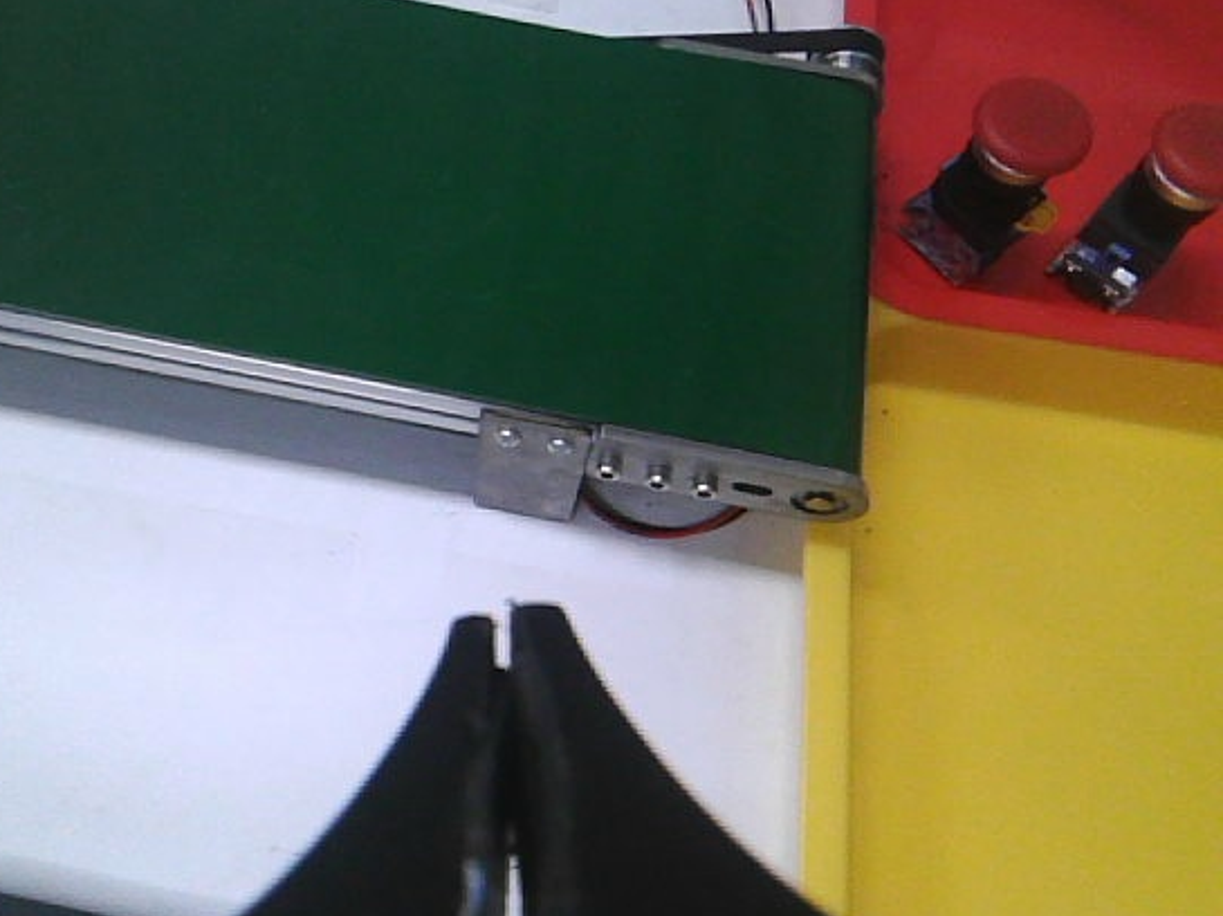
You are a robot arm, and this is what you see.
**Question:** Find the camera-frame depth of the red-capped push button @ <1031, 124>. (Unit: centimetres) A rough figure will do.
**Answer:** 36 centimetres

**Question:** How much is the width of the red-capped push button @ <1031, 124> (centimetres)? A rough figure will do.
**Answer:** 4 centimetres

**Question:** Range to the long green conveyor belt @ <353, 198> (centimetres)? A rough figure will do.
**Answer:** 35 centimetres

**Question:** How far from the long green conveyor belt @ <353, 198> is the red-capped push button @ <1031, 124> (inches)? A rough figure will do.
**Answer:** 9 inches

